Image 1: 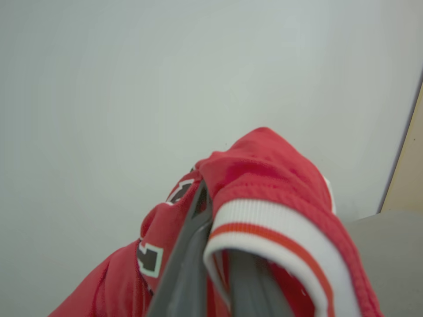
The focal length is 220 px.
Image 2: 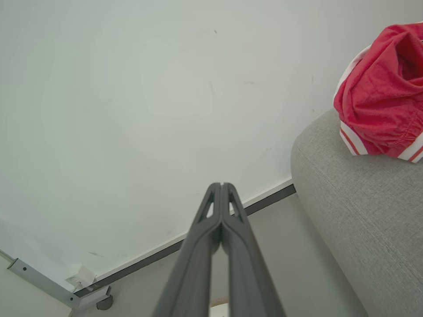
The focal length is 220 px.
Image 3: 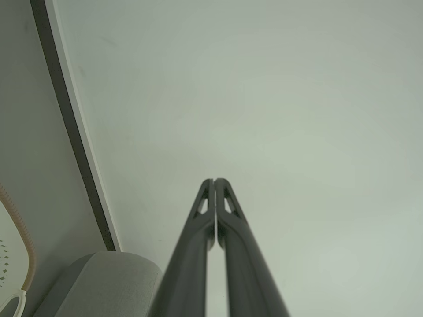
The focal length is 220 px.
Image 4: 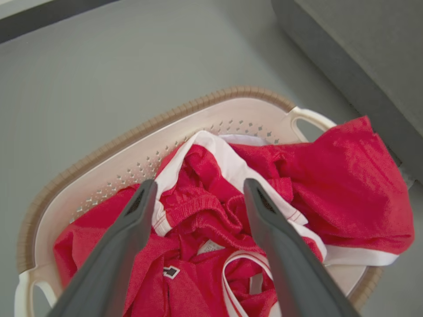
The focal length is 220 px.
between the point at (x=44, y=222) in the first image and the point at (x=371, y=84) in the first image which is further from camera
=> the point at (x=371, y=84) in the first image
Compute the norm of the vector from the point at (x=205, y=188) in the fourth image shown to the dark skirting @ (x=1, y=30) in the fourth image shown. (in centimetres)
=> about 48.3 cm
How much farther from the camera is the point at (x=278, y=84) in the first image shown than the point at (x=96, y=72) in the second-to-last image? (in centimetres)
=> 12.3 cm
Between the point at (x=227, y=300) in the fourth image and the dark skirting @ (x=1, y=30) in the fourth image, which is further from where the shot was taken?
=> the dark skirting @ (x=1, y=30) in the fourth image
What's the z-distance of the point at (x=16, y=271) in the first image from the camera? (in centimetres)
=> about 48.3 cm
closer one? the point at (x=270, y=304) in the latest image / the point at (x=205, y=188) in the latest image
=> the point at (x=270, y=304) in the latest image
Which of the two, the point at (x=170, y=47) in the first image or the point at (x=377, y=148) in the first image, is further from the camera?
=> the point at (x=377, y=148) in the first image
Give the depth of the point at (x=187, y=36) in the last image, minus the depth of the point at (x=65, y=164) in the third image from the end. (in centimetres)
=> -28.3 cm
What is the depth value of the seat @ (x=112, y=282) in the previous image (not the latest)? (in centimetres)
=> about 59.4 cm
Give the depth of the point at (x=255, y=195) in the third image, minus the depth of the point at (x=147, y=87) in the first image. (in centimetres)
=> 24.6 cm
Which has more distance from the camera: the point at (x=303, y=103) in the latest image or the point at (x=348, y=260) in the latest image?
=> the point at (x=303, y=103) in the latest image
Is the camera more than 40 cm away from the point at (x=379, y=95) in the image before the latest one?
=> yes
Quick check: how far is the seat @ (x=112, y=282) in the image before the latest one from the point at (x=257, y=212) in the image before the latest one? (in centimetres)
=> about 53.8 cm
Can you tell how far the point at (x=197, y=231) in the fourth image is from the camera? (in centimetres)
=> about 22.5 cm
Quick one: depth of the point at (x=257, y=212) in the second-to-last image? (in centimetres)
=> about 82.2 cm
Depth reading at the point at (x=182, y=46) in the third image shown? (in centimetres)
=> about 58.3 cm
